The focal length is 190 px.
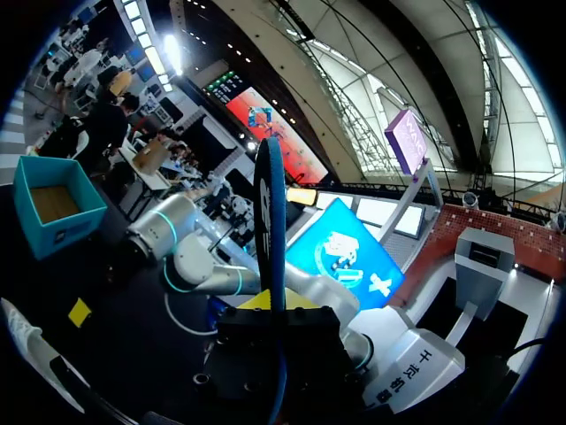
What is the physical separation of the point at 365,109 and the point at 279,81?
10.546 ft

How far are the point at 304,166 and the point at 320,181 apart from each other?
0.84 meters

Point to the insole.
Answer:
(270, 221)

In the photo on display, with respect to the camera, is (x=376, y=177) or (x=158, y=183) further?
(x=376, y=177)

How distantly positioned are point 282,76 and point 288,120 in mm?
1809

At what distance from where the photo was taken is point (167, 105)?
204.89 inches

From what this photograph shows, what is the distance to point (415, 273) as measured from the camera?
183.5cm

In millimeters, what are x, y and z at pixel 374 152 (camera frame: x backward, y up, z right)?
(-5477, 2163, 3133)

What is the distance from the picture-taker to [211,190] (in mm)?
4756

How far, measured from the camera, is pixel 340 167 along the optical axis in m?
6.50

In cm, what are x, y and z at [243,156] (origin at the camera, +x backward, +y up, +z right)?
(-648.2, 221.5, -137.2)

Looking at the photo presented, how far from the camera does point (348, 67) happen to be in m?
4.16

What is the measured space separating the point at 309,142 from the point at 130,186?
19.956 feet

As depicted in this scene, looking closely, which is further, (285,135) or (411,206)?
(285,135)

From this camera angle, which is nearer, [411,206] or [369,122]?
[411,206]

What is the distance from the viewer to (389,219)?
1846 millimetres

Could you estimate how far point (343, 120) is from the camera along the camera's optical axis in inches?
228.13

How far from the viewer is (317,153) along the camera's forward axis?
262.78 inches
